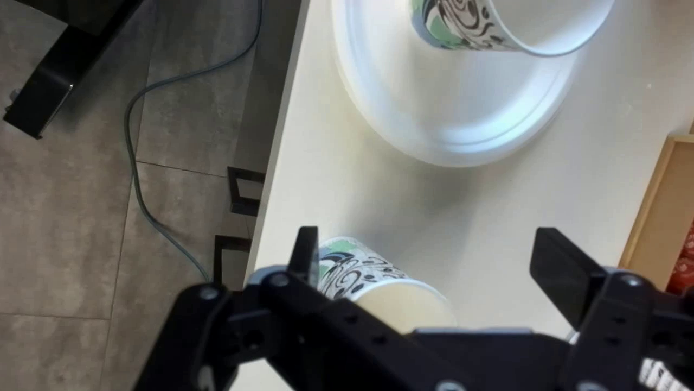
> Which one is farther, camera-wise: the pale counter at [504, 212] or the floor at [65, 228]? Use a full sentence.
In terms of distance to the camera, between the pale counter at [504, 212] and the floor at [65, 228] the larger belongs to the floor.
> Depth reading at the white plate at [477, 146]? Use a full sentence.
The estimated depth of the white plate at [477, 146] from the camera is 32.6 centimetres.
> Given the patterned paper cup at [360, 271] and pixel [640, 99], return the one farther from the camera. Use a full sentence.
For the patterned paper cup at [360, 271] versus pixel [640, 99], the deeper object is pixel [640, 99].
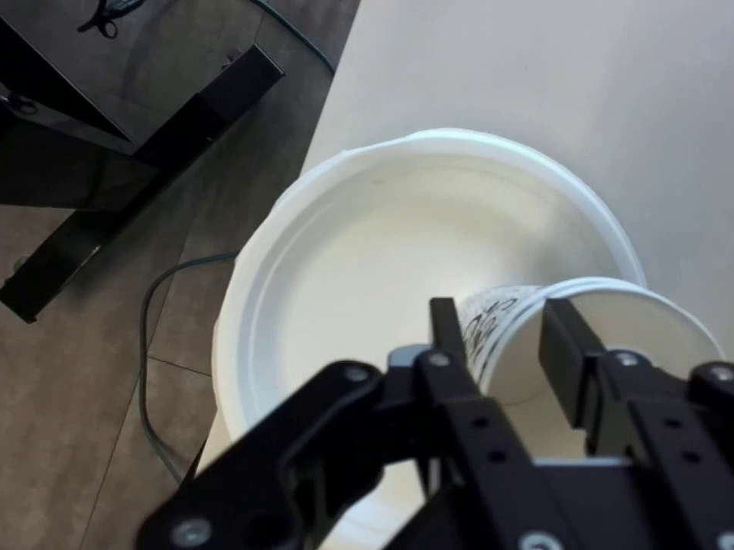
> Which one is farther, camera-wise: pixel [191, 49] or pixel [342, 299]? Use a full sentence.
In terms of distance to the camera, between pixel [191, 49] and pixel [342, 299] the larger belongs to pixel [191, 49].
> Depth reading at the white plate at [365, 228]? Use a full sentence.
The estimated depth of the white plate at [365, 228] from the camera is 28.4 centimetres.
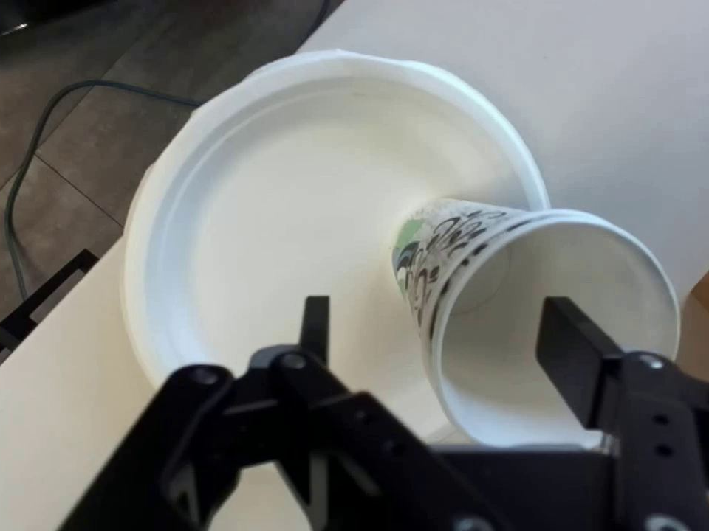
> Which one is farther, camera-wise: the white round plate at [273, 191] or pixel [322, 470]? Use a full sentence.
In terms of distance to the camera, between the white round plate at [273, 191] and pixel [322, 470] the larger belongs to the white round plate at [273, 191].
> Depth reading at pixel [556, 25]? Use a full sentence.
The estimated depth of pixel [556, 25] from the camera is 28.2 centimetres.
